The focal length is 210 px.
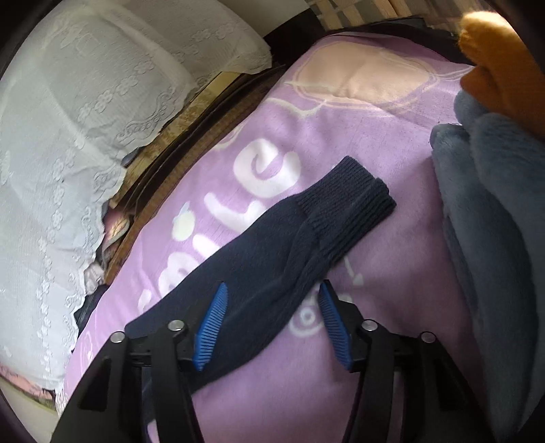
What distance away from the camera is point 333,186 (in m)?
0.117

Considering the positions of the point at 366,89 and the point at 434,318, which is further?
the point at 366,89

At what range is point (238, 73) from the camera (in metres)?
0.367

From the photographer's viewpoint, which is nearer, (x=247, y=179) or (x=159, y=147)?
(x=247, y=179)

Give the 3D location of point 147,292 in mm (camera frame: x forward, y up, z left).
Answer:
(169, -59, 122)

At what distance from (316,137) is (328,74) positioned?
0.082 meters

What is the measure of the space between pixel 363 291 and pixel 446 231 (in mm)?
53

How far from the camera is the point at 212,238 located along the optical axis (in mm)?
153

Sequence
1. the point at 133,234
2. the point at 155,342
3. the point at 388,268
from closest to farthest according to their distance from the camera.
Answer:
the point at 155,342
the point at 388,268
the point at 133,234

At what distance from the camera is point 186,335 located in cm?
7.1

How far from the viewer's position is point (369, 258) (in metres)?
0.101

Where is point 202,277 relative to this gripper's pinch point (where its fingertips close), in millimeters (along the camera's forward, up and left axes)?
(13, 3, 52)

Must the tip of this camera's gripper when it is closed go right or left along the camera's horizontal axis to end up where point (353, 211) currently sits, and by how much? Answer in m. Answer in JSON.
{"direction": "right", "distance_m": 0.041}

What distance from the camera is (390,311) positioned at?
0.285 ft

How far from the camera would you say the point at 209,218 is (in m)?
0.159

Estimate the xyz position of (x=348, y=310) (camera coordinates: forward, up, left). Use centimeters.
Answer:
(8.6, -3.6, -3.4)

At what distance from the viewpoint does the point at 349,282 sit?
0.342 ft

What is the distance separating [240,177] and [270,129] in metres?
0.049

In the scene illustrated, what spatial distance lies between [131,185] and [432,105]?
19.95 inches

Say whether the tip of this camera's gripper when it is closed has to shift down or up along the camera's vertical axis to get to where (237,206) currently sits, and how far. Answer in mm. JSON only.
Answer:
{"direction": "up", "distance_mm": 55}

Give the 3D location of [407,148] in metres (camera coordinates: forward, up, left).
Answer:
(0.103, 0.052, -0.083)

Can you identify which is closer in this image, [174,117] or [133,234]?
[174,117]

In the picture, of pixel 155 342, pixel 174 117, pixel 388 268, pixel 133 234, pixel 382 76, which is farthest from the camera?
pixel 133 234

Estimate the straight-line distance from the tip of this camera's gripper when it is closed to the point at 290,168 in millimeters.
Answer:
82

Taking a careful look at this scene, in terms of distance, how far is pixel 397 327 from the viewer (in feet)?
0.271

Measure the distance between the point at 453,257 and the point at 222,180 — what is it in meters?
0.167
